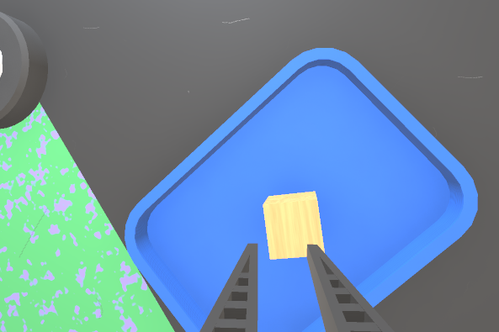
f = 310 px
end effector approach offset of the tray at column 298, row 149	8.5 cm
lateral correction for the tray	right
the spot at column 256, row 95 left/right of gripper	left
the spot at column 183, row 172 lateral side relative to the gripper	left
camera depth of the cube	17.3 cm
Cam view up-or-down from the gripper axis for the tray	up
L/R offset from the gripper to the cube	0.9 cm to the right
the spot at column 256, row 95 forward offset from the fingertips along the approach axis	7.8 cm
